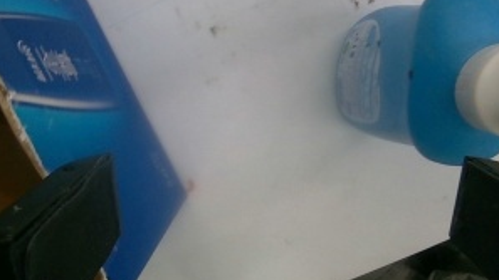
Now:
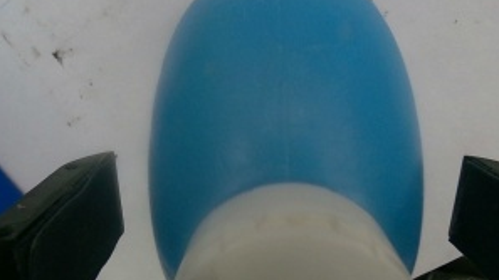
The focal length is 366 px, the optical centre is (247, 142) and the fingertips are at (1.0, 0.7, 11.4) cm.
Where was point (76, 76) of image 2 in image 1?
[223, 47]
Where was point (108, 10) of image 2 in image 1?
[259, 5]
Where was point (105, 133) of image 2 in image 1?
[233, 94]
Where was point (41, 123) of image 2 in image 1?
[186, 78]
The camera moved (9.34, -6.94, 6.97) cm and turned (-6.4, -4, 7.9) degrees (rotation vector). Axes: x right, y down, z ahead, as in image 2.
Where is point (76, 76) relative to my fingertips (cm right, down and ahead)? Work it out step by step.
Same point in image 1: (223, 47)
Lens distortion: small
With the camera's turn undone = (223, 47) rotated by (6.4, 4, -7.9) degrees = (232, 5)
Parallax in x = 232 - 76 = 156 px
Pixels from centre = 232 - 247 = -15 px
Depth = (focal length · move right - pixels from centre · move ahead) / parallax = (366 · 9.34 - (-15) · 6.97) / 156 = (3418.44 - (-104.55)) / 156 = 3522.99 / 156 = 22.6 cm
Right of the camera = (x - centre x) · depth / focal length = (76 - 247) · 22.6 / 366 = -10.6 cm
Down from the camera = (y - centre y) · depth / focal length = (76 - 142) · 22.6 / 366 = -4.1 cm
From the fingertips = (right, down, depth) - fingertips = (-10.6, -4.1, 22.6) - (1.0, 0.7, 11.4) = (-11.6, -4.8, 11.2) cm
Would closing now pinch that exact spot? no
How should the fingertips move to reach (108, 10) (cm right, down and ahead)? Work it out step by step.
Same point in image 1: (259, 5)
Lens distortion: small
With the camera's turn undone = (259, 5) rotated by (6.4, 4, -7.9) degrees = (263, -46)
Parallax in x = 263 - 108 = 155 px
Pixels from centre = 263 - 247 = 16 px
Depth = (focal length · move right - pixels from centre · move ahead) / parallax = (366 · 9.34 - 16 · 6.97) / 155 = (3418.44 - 111.52) / 155 = 3306.92 / 155 = 21.3 cm
Right of the camera = (x - centre x) · depth / focal length = (108 - 247) · 21.3 / 366 = -8.1 cm
Down from the camera = (y - centre y) · depth / focal length = (10 - 142) · 21.3 / 366 = -7.7 cm
From the fingertips = (right, down, depth) - fingertips = (-8.1, -7.7, 21.3) - (1.0, 0.7, 11.4) = (-9.1, -8.4, 9.9) cm
Would closing now pinch that exact spot? no
